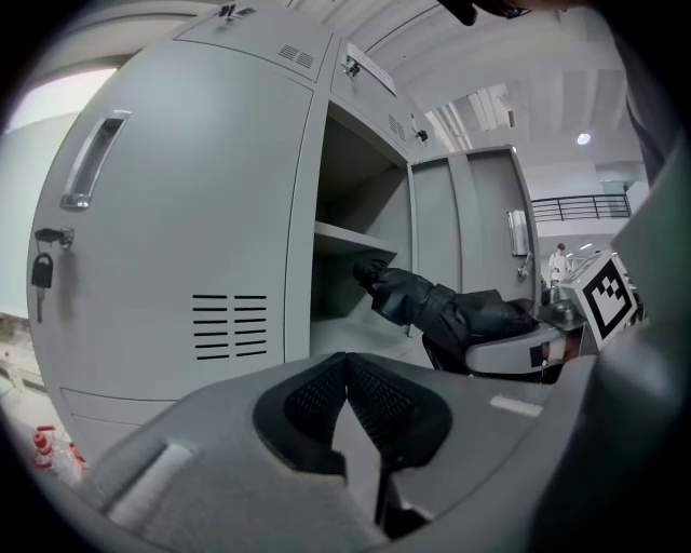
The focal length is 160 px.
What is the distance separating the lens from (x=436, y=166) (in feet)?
1.049

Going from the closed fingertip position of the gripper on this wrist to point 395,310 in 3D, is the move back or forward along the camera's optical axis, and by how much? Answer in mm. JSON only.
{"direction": "forward", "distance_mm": 73}

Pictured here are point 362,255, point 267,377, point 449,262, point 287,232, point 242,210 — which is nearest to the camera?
point 267,377

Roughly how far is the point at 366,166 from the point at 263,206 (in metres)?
0.370

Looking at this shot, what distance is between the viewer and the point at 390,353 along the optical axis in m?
0.278

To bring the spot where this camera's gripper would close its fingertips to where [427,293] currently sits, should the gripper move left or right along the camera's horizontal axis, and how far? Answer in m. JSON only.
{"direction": "right", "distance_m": 0.086}

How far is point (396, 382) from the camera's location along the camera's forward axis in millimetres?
63

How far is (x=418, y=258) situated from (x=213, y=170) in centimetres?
38.3

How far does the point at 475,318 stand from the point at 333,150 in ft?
1.395

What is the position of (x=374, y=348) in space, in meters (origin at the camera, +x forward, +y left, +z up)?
(0.275, -0.051, -0.133)

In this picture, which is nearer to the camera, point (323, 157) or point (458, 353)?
point (458, 353)

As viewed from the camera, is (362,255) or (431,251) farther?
(362,255)

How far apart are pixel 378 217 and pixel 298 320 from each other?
15.14 inches

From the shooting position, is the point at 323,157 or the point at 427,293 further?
the point at 323,157

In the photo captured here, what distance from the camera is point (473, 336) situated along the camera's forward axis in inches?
5.19

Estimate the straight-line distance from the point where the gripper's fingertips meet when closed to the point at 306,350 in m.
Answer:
0.094

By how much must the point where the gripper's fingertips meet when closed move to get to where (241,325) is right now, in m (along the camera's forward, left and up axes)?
(0.025, 0.106, 0.005)

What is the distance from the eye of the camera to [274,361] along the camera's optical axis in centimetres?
15.4

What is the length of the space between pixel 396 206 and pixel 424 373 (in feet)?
1.376

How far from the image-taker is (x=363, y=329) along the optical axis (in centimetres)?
39.8

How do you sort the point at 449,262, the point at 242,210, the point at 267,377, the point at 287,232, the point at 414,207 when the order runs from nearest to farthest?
the point at 267,377 < the point at 242,210 < the point at 287,232 < the point at 449,262 < the point at 414,207

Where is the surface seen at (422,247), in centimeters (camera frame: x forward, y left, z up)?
(34.9, -17.5, 6.0)

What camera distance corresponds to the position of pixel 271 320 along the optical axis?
0.154 m

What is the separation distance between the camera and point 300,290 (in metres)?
0.176

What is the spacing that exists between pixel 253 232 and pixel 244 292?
0.057 metres

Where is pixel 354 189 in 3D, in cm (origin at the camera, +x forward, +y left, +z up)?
(53.8, -3.1, 30.0)

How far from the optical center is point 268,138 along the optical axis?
0.473ft
